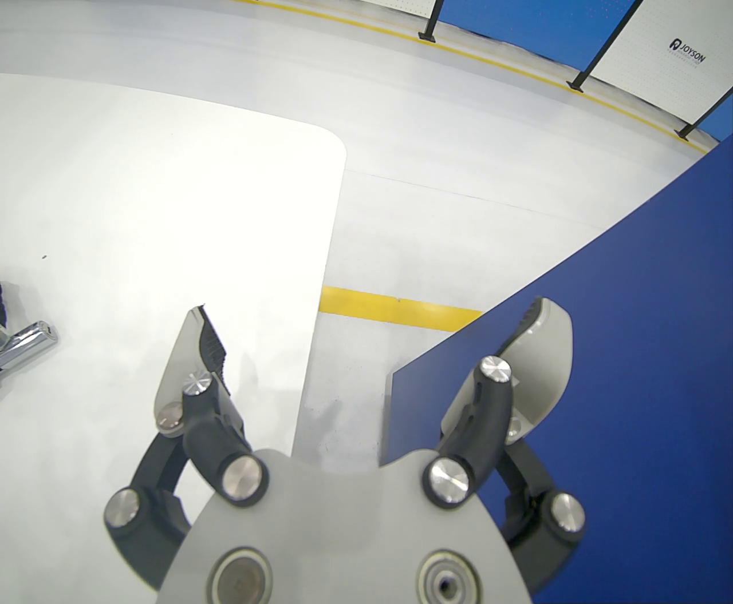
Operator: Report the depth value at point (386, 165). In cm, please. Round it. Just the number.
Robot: 133
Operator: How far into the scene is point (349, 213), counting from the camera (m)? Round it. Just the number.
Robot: 1.15
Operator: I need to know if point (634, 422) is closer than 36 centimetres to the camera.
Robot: yep
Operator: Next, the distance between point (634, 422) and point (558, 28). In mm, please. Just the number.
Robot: 3211
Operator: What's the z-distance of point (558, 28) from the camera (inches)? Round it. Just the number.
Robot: 79
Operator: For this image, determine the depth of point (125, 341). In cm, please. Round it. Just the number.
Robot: 20
